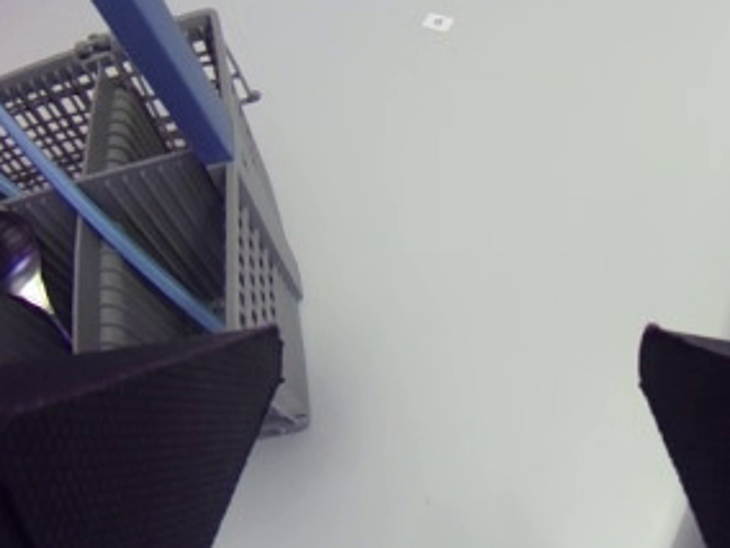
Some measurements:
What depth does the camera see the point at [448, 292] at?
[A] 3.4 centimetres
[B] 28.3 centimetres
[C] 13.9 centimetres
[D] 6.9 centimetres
[B]
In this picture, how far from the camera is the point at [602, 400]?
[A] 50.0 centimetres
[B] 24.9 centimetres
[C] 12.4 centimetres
[B]
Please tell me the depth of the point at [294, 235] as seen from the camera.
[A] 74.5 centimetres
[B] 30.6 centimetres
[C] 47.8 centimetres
[B]
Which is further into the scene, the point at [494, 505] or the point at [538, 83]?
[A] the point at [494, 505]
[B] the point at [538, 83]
[B]
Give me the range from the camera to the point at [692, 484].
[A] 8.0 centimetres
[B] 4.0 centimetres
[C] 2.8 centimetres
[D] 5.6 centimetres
[A]
